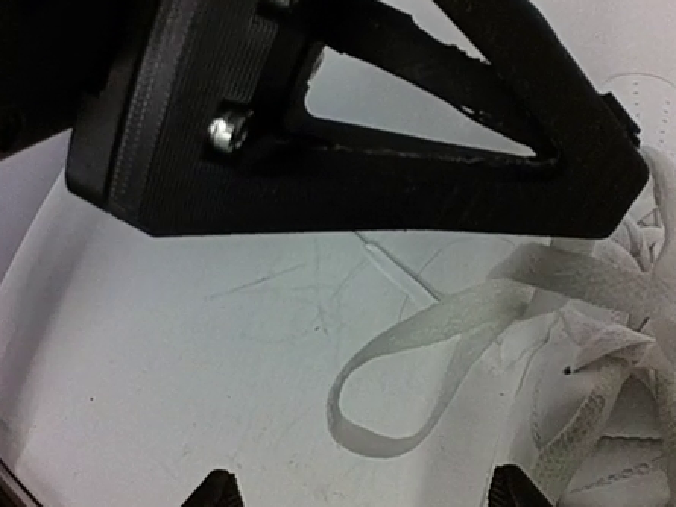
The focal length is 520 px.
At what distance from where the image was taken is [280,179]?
0.074 metres

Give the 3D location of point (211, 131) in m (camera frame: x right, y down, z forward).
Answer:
(-0.017, -0.016, 0.068)

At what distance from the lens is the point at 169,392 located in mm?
312

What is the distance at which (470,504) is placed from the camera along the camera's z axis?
0.206 m

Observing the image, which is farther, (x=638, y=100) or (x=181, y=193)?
(x=638, y=100)

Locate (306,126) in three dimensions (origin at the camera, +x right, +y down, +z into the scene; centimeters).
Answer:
(-0.6, -2.3, 9.3)

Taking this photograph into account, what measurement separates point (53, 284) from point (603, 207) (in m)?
0.470

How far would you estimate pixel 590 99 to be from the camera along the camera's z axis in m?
0.069

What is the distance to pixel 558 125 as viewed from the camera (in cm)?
7.1

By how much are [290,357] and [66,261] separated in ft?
0.915

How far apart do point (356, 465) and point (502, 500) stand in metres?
0.164

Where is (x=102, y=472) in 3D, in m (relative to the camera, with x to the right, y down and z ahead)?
(-0.157, 0.147, 0.306)

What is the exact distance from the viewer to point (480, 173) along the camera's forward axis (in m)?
0.077

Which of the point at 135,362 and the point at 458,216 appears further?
the point at 135,362

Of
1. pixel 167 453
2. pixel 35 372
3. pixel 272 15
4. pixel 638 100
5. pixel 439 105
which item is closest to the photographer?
pixel 272 15

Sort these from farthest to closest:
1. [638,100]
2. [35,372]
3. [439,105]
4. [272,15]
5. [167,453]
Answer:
1. [35,372]
2. [439,105]
3. [167,453]
4. [638,100]
5. [272,15]

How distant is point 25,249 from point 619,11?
58.7 centimetres

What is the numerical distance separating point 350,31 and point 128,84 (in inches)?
1.42

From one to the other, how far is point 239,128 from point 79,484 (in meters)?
0.342

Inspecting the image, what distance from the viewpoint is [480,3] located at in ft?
0.202

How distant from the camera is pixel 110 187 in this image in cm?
7.2

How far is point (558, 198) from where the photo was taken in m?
0.077

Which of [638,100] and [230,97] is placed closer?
[230,97]
